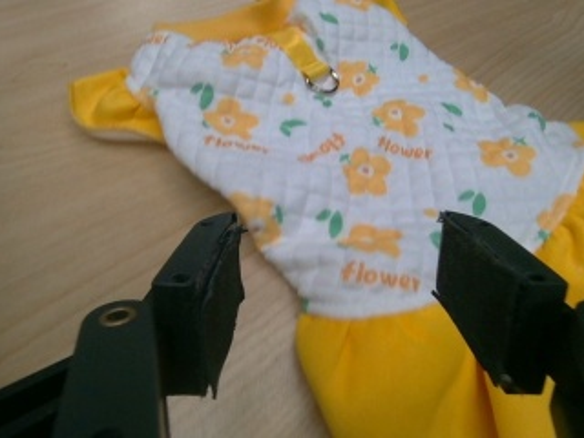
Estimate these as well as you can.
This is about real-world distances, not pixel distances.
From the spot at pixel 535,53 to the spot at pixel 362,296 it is 0.266 m.
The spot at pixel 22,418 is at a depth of 0.062 m.
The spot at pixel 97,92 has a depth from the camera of 0.222 m.
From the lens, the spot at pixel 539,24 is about 0.325 m away.
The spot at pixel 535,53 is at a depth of 0.298 m.
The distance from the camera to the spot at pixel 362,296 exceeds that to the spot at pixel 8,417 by 0.093 m.
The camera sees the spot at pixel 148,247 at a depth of 0.179 m.
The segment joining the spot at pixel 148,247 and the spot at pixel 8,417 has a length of 0.121 m.
